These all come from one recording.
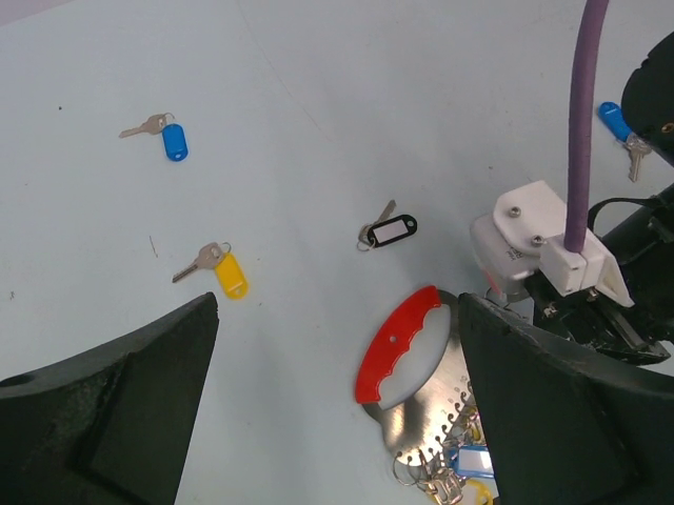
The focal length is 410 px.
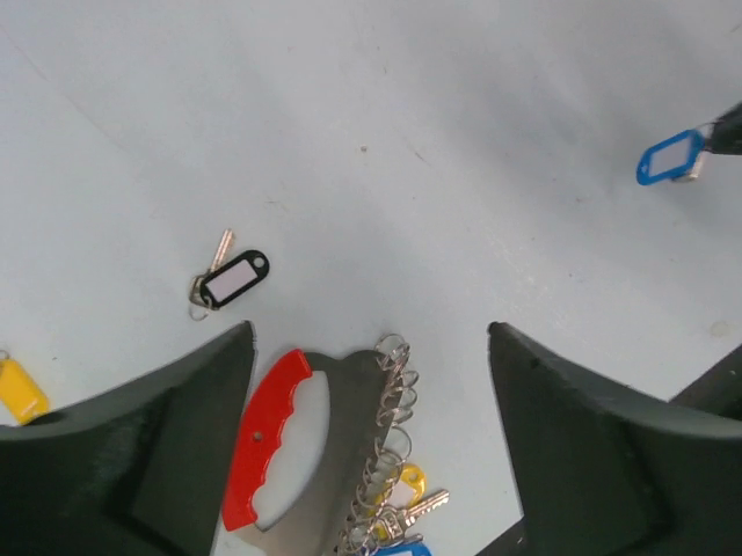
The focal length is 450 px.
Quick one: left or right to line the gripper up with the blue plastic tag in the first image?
Left.
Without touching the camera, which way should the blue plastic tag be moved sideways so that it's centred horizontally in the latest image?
Left.
